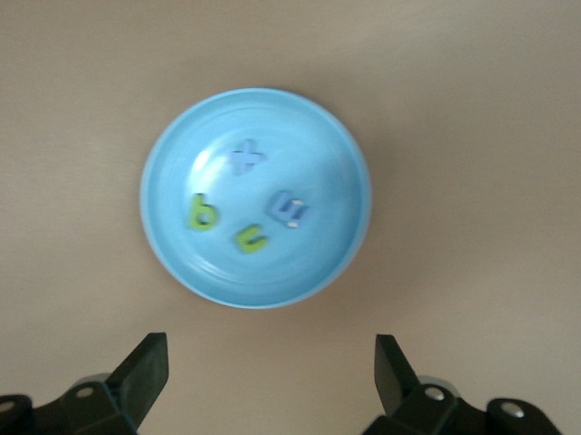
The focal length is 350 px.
- gripper translation to the pale blue letter: Right: 0 cm, up: 6 cm, forward: 18 cm
